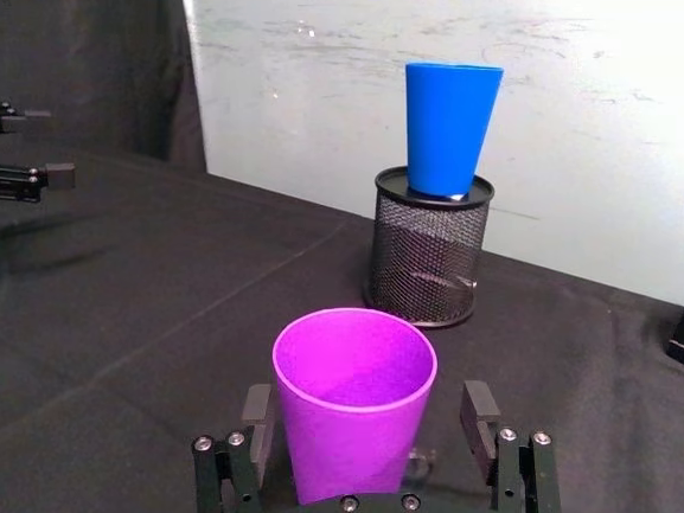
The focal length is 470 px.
[request] the depth at the purple tumbler? Answer "missing" if you can't see it.
[reply] ~0.154 meters.
[request] Which is the closer of the two, pixel x=141, y=357 or pixel x=141, y=30?
[reply] Pixel x=141, y=357.
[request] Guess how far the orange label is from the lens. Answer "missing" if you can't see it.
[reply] missing
